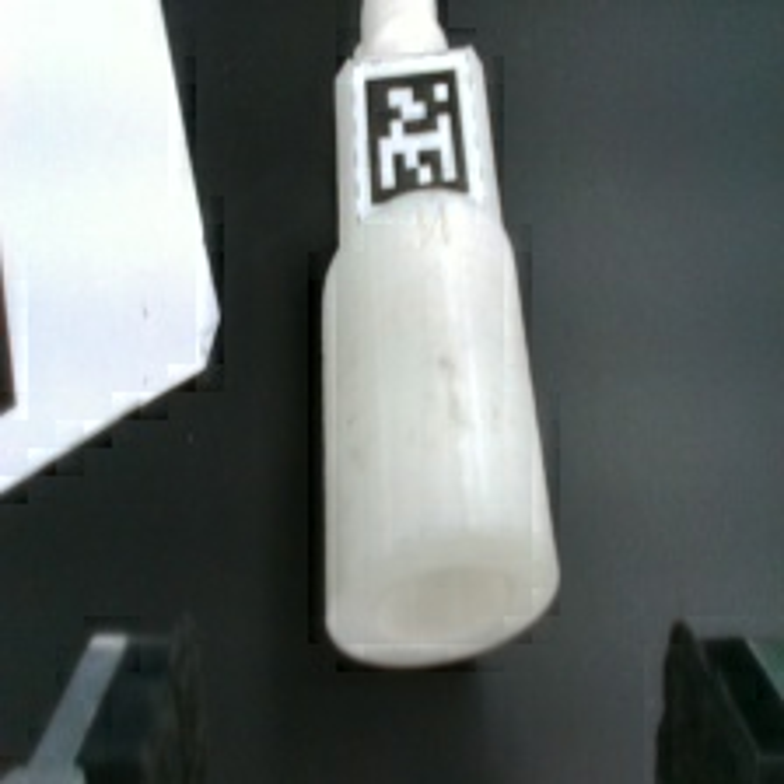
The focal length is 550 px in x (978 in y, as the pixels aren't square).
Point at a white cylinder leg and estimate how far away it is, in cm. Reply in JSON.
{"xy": [428, 404], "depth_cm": 8.8}
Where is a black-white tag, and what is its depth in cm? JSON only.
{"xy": [414, 141], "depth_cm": 10.8}
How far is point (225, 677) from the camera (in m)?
0.122
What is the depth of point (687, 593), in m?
0.128
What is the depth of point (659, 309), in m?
0.143
